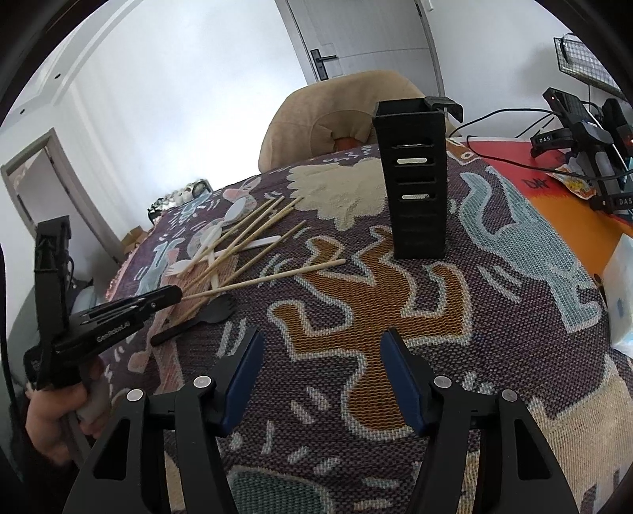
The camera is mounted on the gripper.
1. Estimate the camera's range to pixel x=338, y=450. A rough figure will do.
It's roughly 115 mm from the lens.
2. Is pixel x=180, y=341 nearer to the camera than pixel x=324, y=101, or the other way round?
That's pixel x=180, y=341.
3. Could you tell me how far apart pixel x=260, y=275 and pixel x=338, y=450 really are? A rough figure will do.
182 mm or so.
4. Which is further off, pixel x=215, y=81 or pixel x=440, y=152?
Pixel x=215, y=81, by depth.
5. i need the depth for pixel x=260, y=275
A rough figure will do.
247 mm from the camera.
